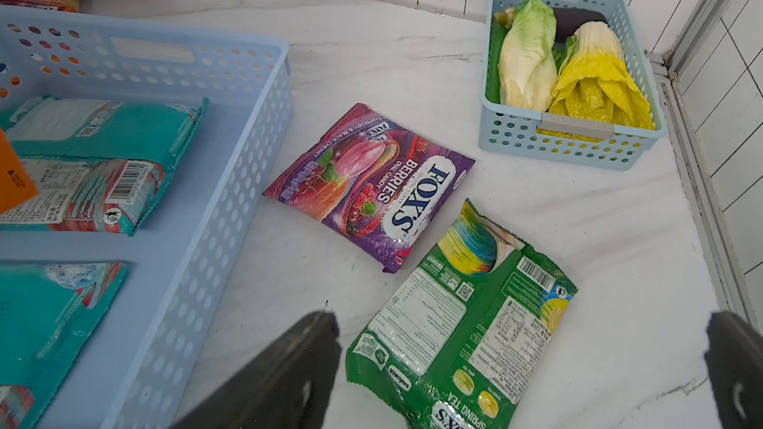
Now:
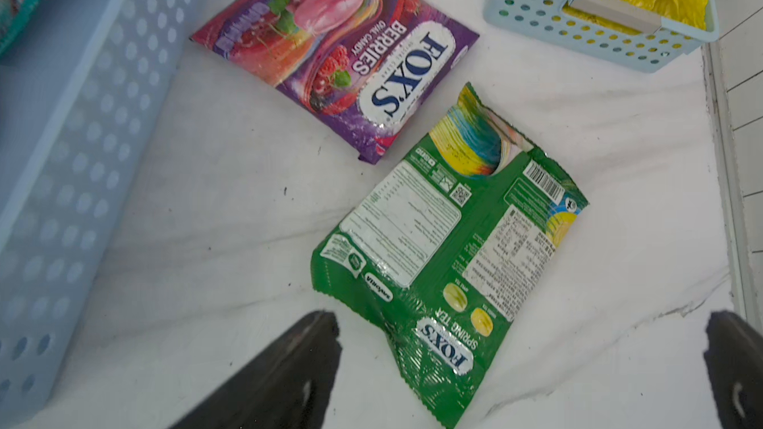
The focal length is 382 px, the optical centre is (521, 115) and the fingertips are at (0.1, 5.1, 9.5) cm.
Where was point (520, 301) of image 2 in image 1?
[522, 383]
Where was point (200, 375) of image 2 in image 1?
out of view
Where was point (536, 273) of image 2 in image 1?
[535, 356]
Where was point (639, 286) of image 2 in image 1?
[638, 365]
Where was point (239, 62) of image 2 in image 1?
[296, 206]
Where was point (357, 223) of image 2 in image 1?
[382, 322]
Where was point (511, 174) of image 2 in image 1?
[506, 270]
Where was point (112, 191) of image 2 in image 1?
[206, 311]
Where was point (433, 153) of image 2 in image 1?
[441, 259]
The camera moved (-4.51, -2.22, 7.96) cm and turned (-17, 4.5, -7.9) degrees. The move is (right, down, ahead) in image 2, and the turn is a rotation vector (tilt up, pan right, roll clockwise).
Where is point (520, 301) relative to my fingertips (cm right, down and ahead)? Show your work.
Match in image 1: (522, 383)
Lens distortion: small, but non-square pixels can throw off triangulation
Depth by eye: about 26.7 cm
Right of the camera: about -0.1 cm
Down from the camera: about 12.2 cm
Offset = (right, down, depth) - fingertips = (-0.1, 12.2, 26.7) - (0.1, 5.1, 9.5) = (-0.2, 7.1, 17.2) cm
Between the fingers? no
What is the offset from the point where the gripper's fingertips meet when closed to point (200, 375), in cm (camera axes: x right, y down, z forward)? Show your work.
Match in image 1: out of view, so can't triangulate
Depth by eye: about 20.8 cm
Right of the camera: about -17.5 cm
Down from the camera: about 13.3 cm
Offset = (right, down, depth) - fingertips = (-17.5, 13.3, 20.8) - (0.1, 5.1, 9.5) = (-17.6, 8.2, 11.3) cm
Between the fingers? no
